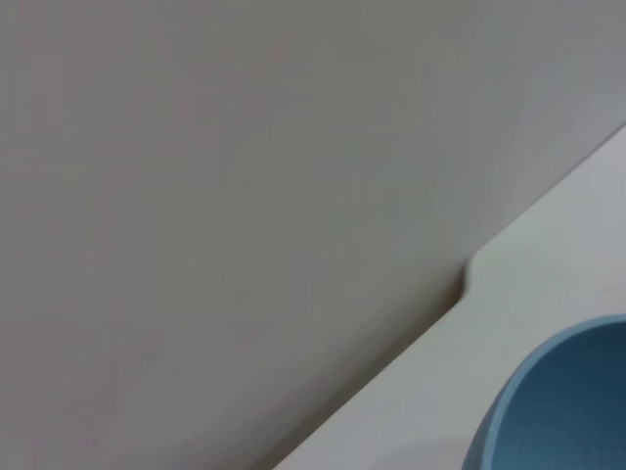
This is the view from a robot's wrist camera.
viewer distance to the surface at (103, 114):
22 centimeters
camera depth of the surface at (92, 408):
28 centimeters
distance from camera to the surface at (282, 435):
40 centimeters
